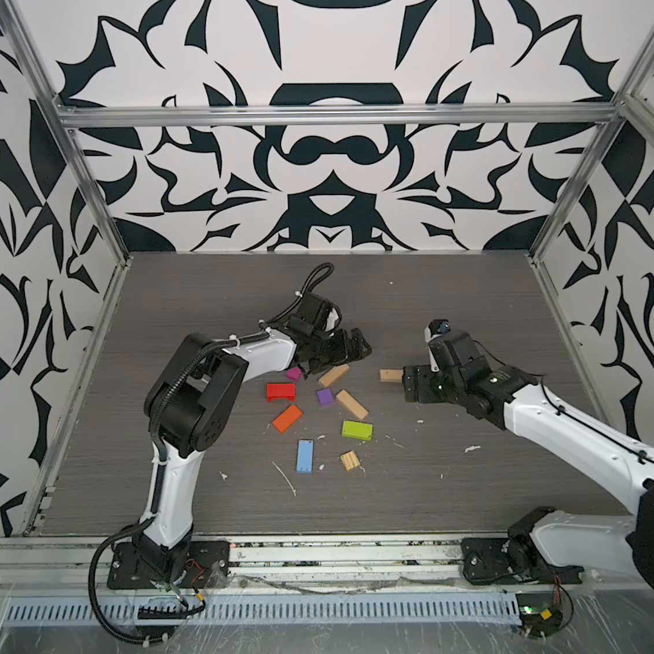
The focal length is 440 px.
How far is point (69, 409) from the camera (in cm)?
99.5
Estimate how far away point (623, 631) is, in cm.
69.4
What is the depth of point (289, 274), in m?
1.25
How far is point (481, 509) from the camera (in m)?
0.82
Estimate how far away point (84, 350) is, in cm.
109.9
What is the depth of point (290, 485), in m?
0.84
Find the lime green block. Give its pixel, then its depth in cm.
(353, 429), 90.0 cm
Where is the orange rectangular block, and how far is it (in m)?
(292, 413), 0.922 m
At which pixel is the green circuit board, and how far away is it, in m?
(541, 615), 0.712 m
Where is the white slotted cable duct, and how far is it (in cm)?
(446, 609), 71.9 cm
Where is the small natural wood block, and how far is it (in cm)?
(350, 460), 86.0 cm
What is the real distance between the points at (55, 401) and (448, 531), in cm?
85.3
